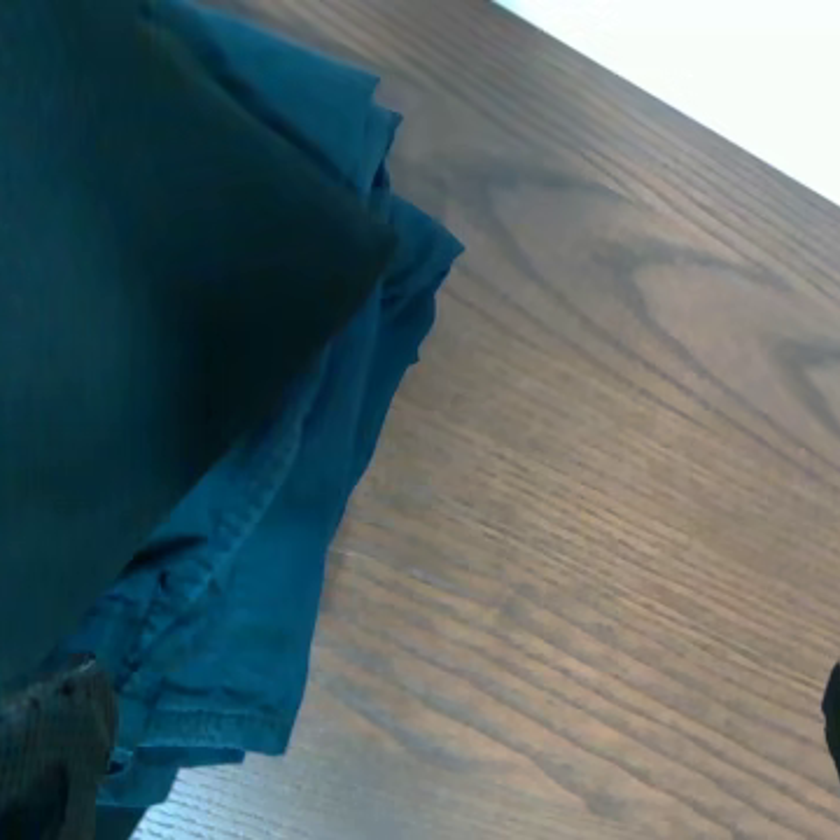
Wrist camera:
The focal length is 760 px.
Q1. Current distance from fingertips to the dark fabric at (52, 267), in cm? Just the number.
A1. 15.1

